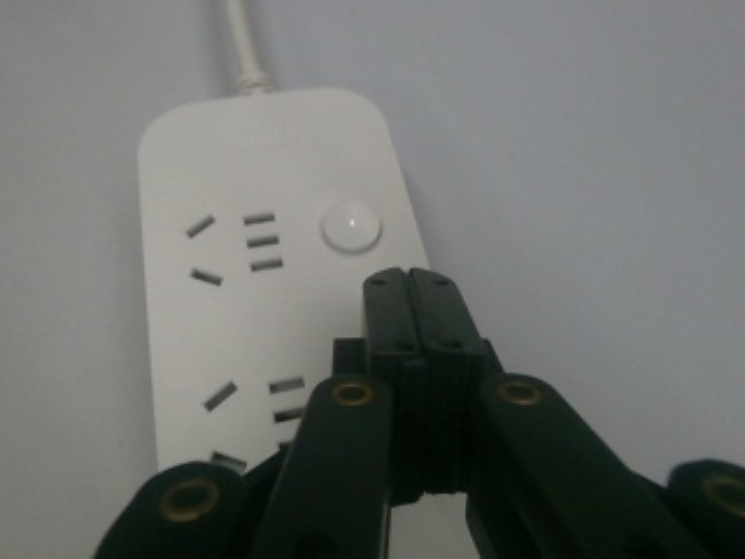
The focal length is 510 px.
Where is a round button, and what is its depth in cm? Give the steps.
Pixel: (352, 224)
Endpoints: (322, 227), (380, 227)
Size in the image = 380 − 322 = 58 px
Real size ≈ 1.4 cm
Distance = focal length × real size / size in the image = 510 × 1.4 / 58 = 12.3 cm
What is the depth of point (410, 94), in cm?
18.4
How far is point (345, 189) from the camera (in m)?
0.13
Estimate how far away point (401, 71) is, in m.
0.19
